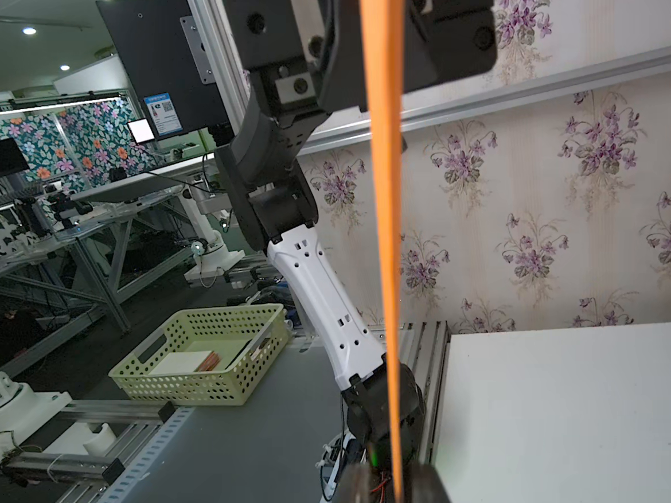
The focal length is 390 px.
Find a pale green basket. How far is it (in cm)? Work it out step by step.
Pixel: (160, 382)
Edges: (123, 358), (280, 354)
Span in pixels = √((280 - 123)² + (358 - 354)²) = 157 px
Physical span ≈ 32.1 cm
Distance = focal length × physical span / span in pixels = 390 × 32.1 / 157 = 79.7 cm
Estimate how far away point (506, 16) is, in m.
0.57
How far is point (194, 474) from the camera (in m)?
0.60
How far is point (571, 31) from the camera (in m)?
0.56
